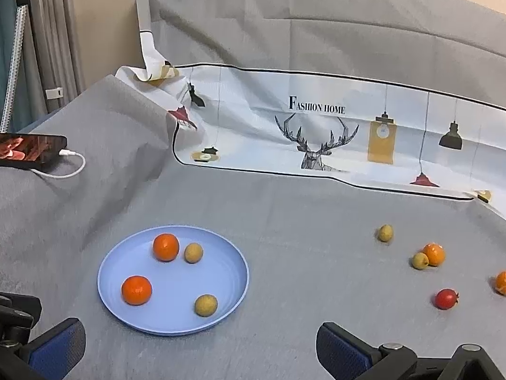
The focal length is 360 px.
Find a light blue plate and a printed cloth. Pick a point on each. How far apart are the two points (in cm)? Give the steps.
Light blue plate: pixel (233, 268), depth ≈ 48.1 cm
Printed cloth: pixel (372, 134), depth ≈ 69.2 cm
Difference across the image ≈ 42.1 cm
Depth difference = 69.2 - 48.1 = 21.1 cm
Straight-line distance = √(difference across the image² + depth difference²) = √(42.1² + 21.1²) = 47.1 cm
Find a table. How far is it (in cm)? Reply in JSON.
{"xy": [300, 215], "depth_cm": 59.0}
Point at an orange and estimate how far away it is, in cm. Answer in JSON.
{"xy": [434, 253], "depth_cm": 47.0}
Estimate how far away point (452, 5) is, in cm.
49.7
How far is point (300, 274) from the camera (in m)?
0.49
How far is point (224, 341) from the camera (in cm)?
40.4
